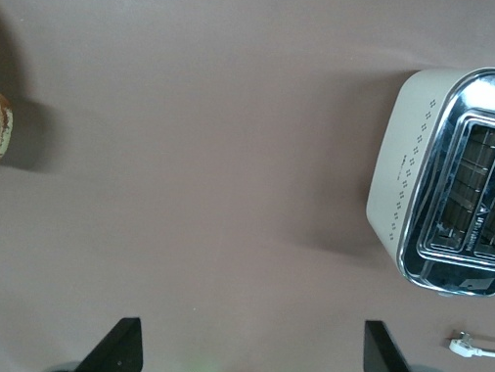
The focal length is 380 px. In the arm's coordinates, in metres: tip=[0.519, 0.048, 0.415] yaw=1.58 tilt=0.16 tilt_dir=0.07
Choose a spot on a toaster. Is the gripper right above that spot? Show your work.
Toaster: pixel (479, 145)
Where the gripper would land: (268, 155)
Gap right in the image: about 0.233 m
Gap up in the image: about 0.036 m
Image right, in the arm's axes = (cos(yaw), sin(yaw)) = (cos(1.58), sin(1.58)) = (-0.009, 1.000)
Image up, in the arm's axes = (-sin(yaw), cos(yaw)) = (-1.000, -0.009)
Move = gap right * image right + gap up * image up = 0.233 * (-0.009, 1.000) + 0.036 * (-1.000, -0.009) = (-0.038, 0.233) m
Goal = tip + move = (0.519, 0.048) + (-0.038, 0.233) = (0.481, 0.281) m
Length of the move = sqrt((-0.038)^2 + 0.233^2) = 0.236 m
Lined up (within 0.02 m)? 0.236 >= 0.02, so no
